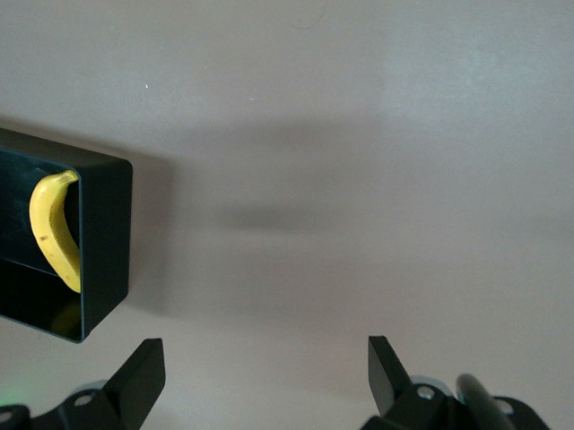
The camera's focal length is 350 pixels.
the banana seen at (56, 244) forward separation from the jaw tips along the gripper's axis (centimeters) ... 30.6
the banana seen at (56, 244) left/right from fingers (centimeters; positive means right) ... -30.1
